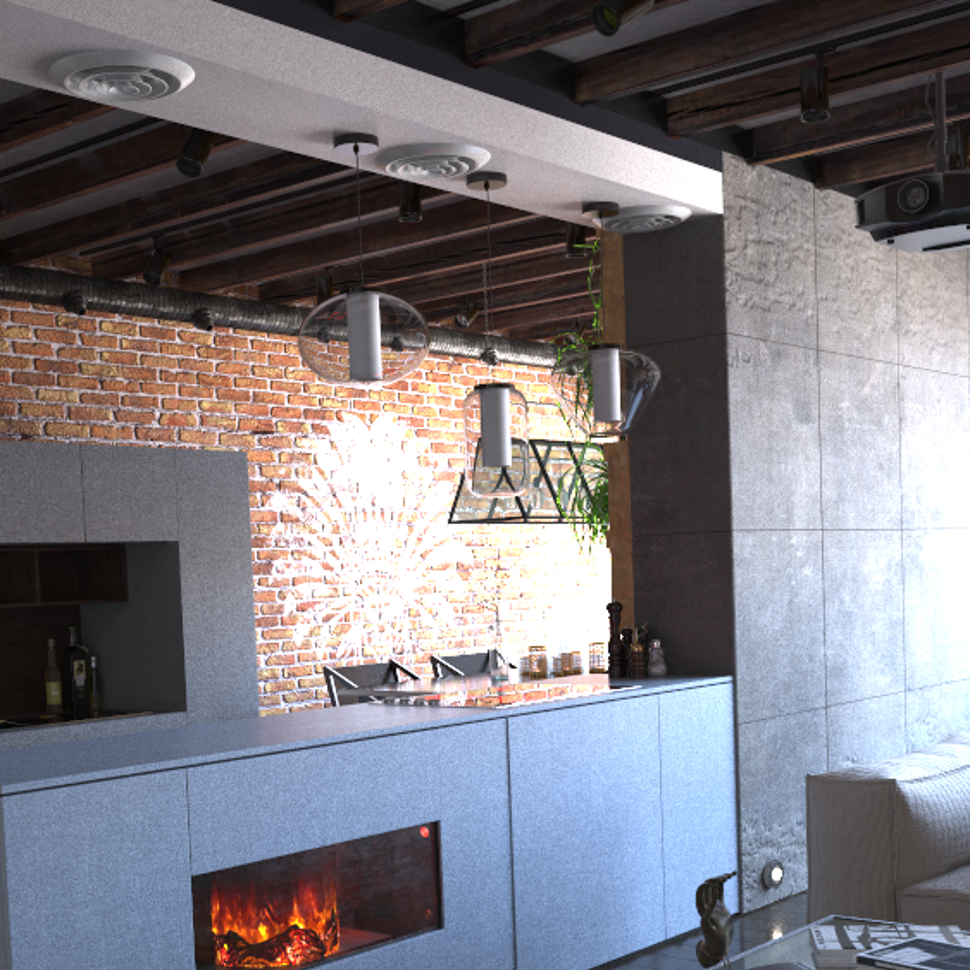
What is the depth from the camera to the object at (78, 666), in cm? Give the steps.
Edge pixels: (76, 626), (75, 718)
Real size across the line of sight ≈ 40.3 cm
Size in the image = sqrt((76 - 75)^2 + (718 - 626)^2) = 92 px
Focal length ≈ 1530 px
Distance from the camera = focal length * real size / size in the image = 1530 * 40.3 / 92 = 670.2 cm
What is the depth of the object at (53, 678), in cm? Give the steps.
Edge pixels: (51, 638), (54, 717)
Real size across the line of sight ≈ 34.2 cm
Size in the image = sqrt((54 - 51)^2 + (717 - 638)^2) = 79 px
Distance from the camera = focal length * real size / size in the image = 1530 * 34.2 / 79 = 662.4 cm
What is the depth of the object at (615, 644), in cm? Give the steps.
Edge pixels: (615, 601), (618, 677)
Real size across the line of sight ≈ 27.2 cm
Size in the image = sqrt((618 - 615)^2 + (677 - 601)^2) = 76 px
Distance from the camera = focal length * real size / size in the image = 1530 * 27.2 / 76 = 547.6 cm
